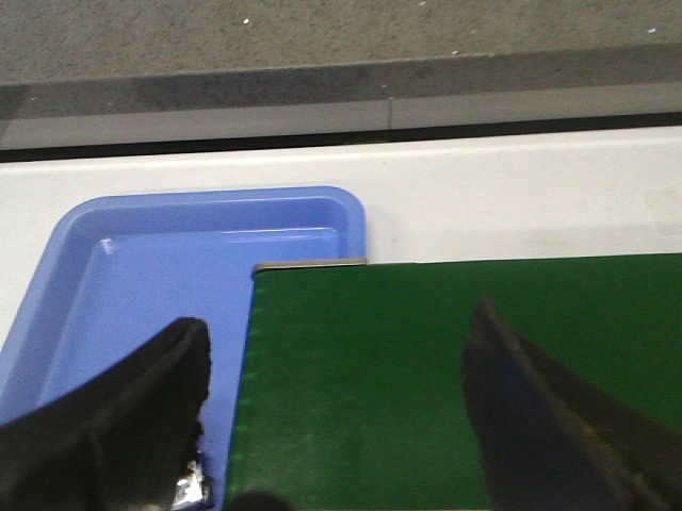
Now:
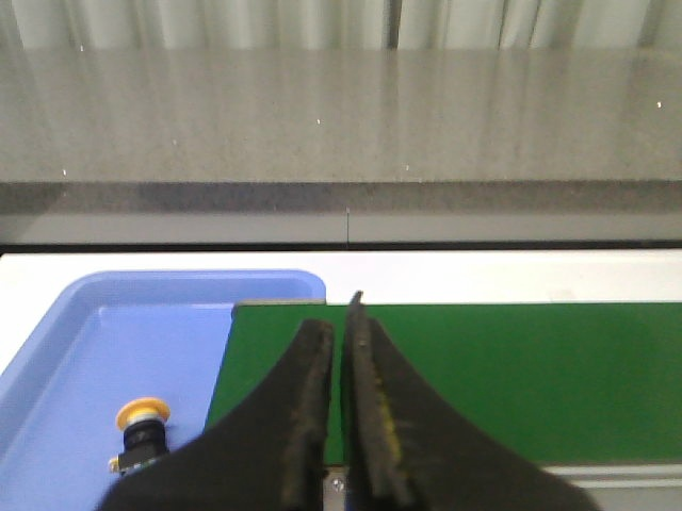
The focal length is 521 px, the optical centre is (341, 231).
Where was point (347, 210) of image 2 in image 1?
[390, 96]
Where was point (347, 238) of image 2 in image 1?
[389, 126]
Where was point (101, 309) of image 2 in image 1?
[105, 241]
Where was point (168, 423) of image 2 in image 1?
hidden
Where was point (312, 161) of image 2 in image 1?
[341, 26]
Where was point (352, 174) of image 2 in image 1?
[395, 47]
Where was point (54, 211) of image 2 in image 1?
[27, 116]
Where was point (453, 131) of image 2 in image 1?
out of view
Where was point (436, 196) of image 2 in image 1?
[511, 73]
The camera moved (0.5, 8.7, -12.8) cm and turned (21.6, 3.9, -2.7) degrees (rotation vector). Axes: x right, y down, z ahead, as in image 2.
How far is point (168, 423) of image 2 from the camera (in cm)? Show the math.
Match in image 1: hidden, so can't triangulate
Depth by eye ≈ 42.0 cm
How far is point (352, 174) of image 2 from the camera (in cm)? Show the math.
Match in image 1: (395, 47)
Lens distortion: small
With the camera's turn undone = (395, 47) rotated by (-21.6, -3.9, 2.7) degrees = (361, 253)
Disparity in y = 253 − 174 = 79 px
Pixels from centre = 253 − 231 = 22 px
Depth = (focal length × move down − pixels from centre × move ahead) / disparity = (521 × 8.7 − 22 × (-12.8)) / 79 = (4532.7 − (-281.6)) / 79 = 4814.3 / 79 = 60.9 cm
